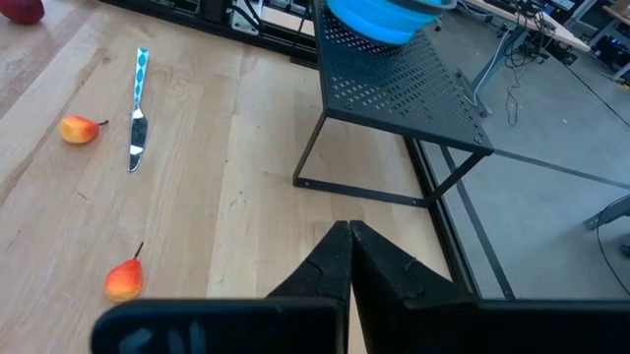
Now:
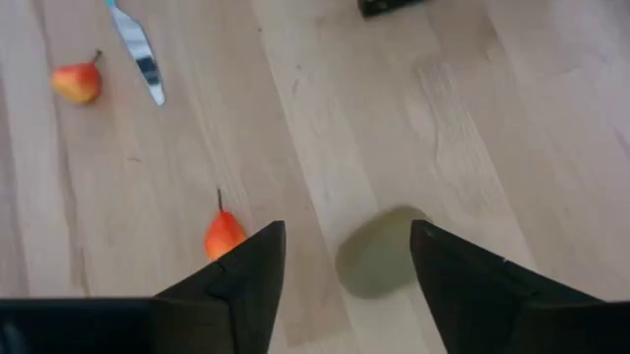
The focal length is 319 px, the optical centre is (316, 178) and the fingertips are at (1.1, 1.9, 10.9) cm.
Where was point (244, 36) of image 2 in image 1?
[214, 160]
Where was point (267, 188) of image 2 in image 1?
[179, 258]
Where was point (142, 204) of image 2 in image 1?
[65, 229]
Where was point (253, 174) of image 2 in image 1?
[173, 245]
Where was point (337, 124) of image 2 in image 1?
[250, 237]
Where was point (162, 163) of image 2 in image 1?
[104, 209]
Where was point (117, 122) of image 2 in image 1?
[88, 167]
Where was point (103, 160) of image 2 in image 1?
[56, 185]
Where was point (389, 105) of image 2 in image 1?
[289, 240]
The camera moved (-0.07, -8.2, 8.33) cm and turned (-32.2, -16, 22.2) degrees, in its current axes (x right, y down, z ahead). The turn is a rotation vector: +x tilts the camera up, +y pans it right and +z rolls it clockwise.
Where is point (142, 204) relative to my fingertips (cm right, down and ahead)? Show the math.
Same point in image 1: (65, 229)
Lens distortion: small
Corrected for the turn = (65, 229) rotated by (32.2, 16, -22.2) degrees = (184, 118)
Parallax in y = 118 - 204 = -86 px
Pixels from centre = 118 - 178 = -60 px
Depth = (focal length * move down - pixels from centre * move ahead) / parallax = (319 * (-8.2) - (-60) * 8.33) / (-86) = (-2615.8 - (-499.8)) / (-86) = -2116 / (-86) = 24.6 cm
Right of the camera = (x - centre x) * depth / focal length = (142 - 316) * 24.6 / 319 = -13.4 cm
Down from the camera = (y - centre y) * depth / focal length = (204 - 178) * 24.6 / 319 = 2.0 cm
From the fingertips = (right, down, depth) - fingertips = (-13.4, 2.0, 24.6) - (1.1, 1.9, 10.9) = (-14.5, 0.1, 13.7) cm
Between the fingers? no
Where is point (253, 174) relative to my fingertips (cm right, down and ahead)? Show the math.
Same point in image 1: (173, 245)
Lens distortion: small
Corrected for the turn = (173, 245) rotated by (32.2, 16, -22.2) degrees = (269, 96)
Parallax in y = 96 - 174 = -78 px
Pixels from centre = 96 - 178 = -82 px
Depth = (focal length * move down - pixels from centre * move ahead) / parallax = (319 * (-8.2) - (-82) * 8.33) / (-78) = (-2615.8 - (-683.06)) / (-78) = -1932.74 / (-78) = 24.8 cm
Right of the camera = (x - centre x) * depth / focal length = (253 - 316) * 24.8 / 319 = -4.9 cm
Down from the camera = (y - centre y) * depth / focal length = (174 - 178) * 24.8 / 319 = -0.3 cm
From the fingertips = (right, down, depth) - fingertips = (-4.9, -0.3, 24.8) - (1.1, 1.9, 10.9) = (-6.0, -2.2, 13.9) cm
Between the fingers? no
